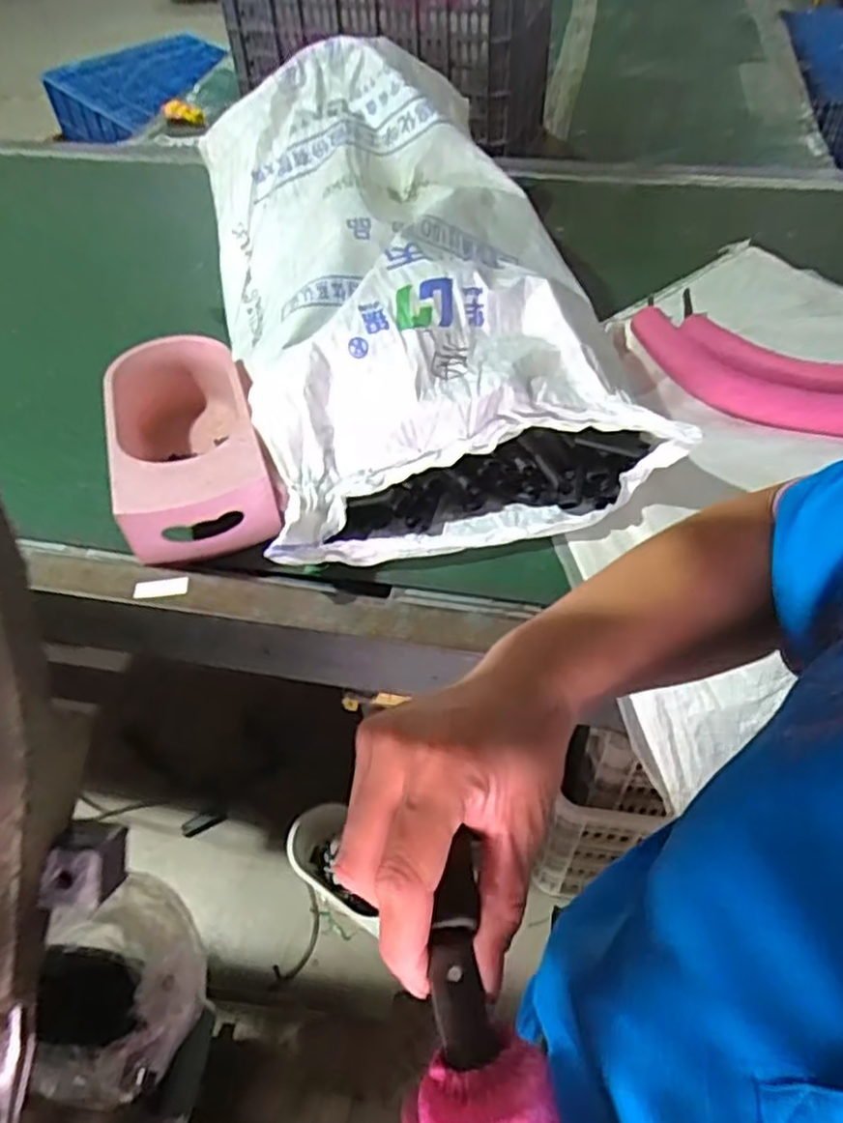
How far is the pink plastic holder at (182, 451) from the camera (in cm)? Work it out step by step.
Edge pixels: (144, 342), (212, 558)
Physical span: about 25.8 cm
Apparent span = sqrt((212 - 144)^2 + (558 - 342)^2) = 226 px
Focal length: about 720 px
Depth = focal length * physical span / apparent span = 720 * 25.8 / 226 = 82.2 cm
